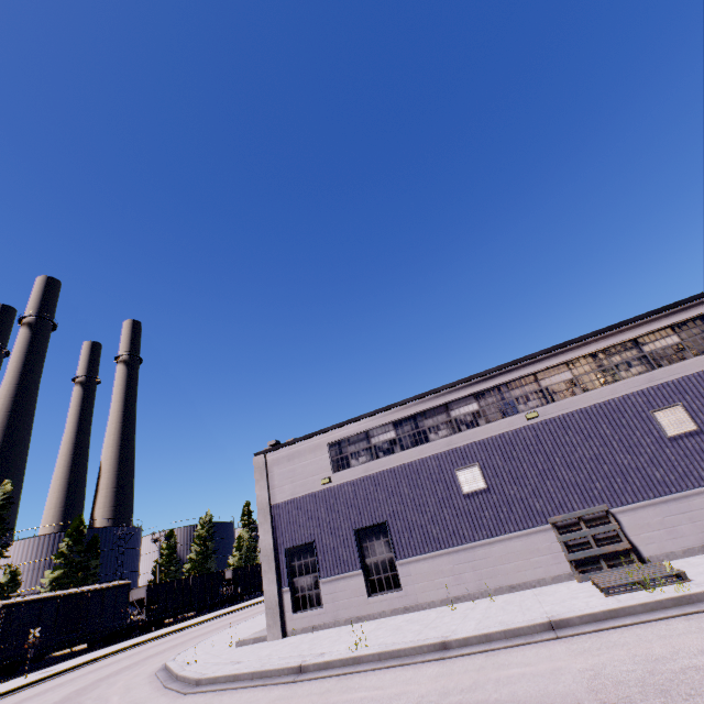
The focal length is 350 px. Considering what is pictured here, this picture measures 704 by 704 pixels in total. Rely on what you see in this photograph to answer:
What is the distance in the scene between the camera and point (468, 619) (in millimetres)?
10266

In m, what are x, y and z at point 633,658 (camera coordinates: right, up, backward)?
(4.93, -5.37, -6.18)

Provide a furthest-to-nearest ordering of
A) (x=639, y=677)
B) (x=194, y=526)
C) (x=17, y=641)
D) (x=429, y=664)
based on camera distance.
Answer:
(x=194, y=526), (x=17, y=641), (x=429, y=664), (x=639, y=677)

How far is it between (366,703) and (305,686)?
2791 millimetres

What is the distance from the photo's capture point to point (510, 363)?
49.9 feet

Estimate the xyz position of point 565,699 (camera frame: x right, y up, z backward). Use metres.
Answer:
(3.31, -5.36, -5.44)

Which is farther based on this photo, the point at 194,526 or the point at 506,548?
the point at 194,526

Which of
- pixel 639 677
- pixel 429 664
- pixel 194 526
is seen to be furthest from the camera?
pixel 194 526

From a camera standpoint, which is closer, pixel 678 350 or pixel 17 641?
pixel 678 350

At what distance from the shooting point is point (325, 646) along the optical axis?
449 inches

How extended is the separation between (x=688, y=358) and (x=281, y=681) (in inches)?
680

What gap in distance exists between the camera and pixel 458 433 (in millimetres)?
15070

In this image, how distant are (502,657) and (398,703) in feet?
8.43

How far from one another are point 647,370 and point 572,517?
6.32 metres

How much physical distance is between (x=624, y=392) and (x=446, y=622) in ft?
34.0

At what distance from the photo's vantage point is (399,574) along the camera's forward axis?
45.5 ft

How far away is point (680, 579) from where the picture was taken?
29.5 ft

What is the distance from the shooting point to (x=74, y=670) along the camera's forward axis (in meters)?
23.4

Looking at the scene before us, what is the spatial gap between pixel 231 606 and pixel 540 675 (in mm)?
51994

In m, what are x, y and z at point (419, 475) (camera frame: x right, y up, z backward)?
(2.89, -5.28, -15.02)

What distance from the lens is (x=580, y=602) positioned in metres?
9.20

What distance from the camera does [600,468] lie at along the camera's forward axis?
41.8 ft

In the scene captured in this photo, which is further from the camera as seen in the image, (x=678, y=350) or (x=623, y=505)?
(x=678, y=350)
